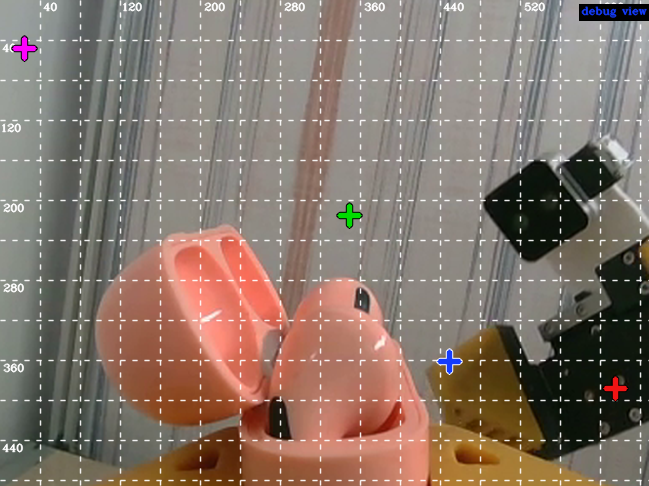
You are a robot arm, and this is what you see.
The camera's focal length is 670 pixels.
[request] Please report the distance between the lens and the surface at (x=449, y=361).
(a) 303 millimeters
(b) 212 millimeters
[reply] (a) 303 millimeters
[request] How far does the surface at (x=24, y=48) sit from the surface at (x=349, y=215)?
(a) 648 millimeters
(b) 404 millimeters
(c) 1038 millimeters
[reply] (b) 404 millimeters
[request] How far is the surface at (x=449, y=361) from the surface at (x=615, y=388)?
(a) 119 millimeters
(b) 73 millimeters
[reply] (b) 73 millimeters
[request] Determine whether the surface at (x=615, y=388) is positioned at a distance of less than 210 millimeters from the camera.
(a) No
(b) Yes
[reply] (a) No
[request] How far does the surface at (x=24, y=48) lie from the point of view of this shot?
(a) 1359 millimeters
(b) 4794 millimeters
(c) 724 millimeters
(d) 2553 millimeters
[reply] (c) 724 millimeters
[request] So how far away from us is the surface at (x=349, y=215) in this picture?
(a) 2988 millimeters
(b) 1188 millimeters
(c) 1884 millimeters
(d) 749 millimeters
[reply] (d) 749 millimeters
